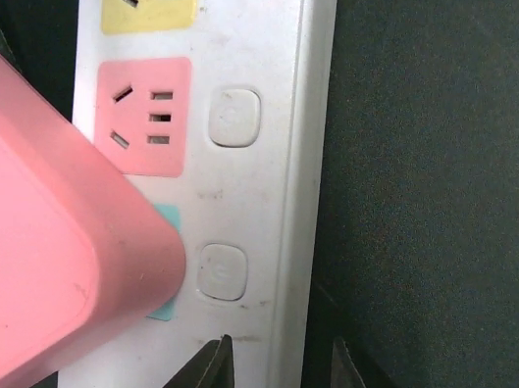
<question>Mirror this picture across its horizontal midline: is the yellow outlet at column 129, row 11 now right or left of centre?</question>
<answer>left</answer>
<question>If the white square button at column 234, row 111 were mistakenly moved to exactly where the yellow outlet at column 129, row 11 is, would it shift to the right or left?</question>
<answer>left</answer>
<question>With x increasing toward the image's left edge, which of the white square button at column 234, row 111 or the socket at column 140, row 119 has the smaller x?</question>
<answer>the white square button</answer>
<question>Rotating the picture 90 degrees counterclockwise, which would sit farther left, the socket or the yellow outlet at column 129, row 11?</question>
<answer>the yellow outlet</answer>
